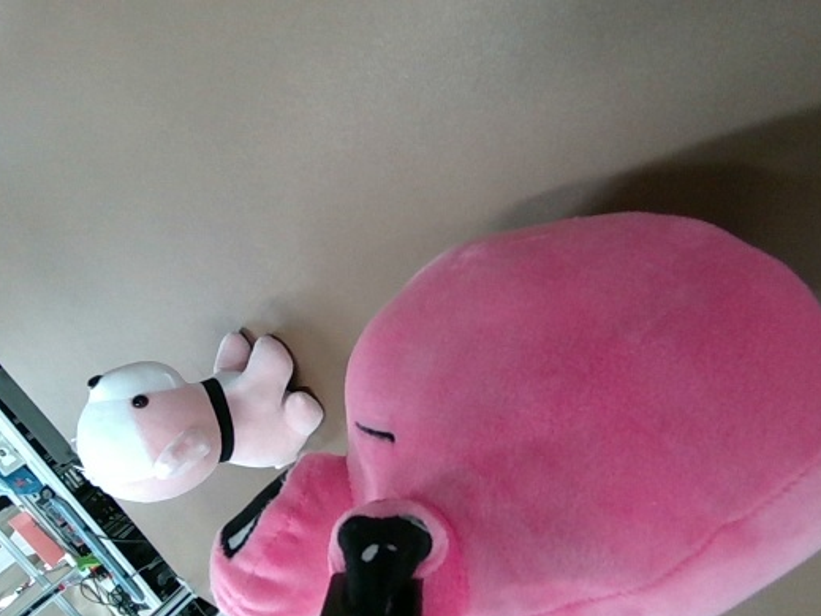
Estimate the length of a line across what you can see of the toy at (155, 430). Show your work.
Real size ≈ 16.5 cm
Opposite edges: (79, 454), (287, 390)
Apparent size = sqrt((287 - 79)^2 + (454 - 390)^2) = 218 px
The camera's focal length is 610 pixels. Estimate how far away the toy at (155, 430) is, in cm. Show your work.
Depth = focal length * real size / apparent size = 610 * 16.5 / 218 = 46.2 cm
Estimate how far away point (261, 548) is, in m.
0.19
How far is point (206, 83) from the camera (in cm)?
38.4
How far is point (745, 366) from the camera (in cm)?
16.9
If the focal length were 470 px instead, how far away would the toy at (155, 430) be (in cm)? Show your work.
Depth = focal length * real size / apparent size = 470 * 16.5 / 218 = 35.6 cm
